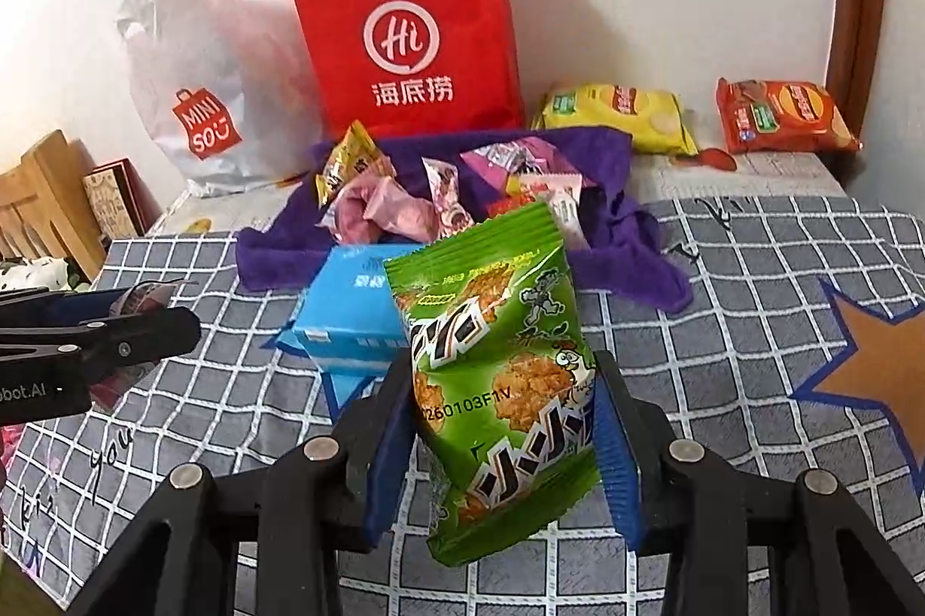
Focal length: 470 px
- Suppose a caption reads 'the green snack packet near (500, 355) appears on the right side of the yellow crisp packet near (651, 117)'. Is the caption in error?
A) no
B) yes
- B)
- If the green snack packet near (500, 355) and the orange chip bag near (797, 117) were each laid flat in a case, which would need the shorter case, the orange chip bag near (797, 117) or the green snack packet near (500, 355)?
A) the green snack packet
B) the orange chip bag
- A)
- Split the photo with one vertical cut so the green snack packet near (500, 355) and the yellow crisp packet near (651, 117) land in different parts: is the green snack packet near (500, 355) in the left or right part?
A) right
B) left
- B)
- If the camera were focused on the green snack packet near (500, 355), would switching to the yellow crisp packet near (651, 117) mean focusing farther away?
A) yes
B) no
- A)
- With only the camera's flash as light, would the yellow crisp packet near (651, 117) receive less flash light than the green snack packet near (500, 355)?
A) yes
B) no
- A)
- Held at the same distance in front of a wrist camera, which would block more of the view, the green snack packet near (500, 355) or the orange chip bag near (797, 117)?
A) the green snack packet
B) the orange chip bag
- B)
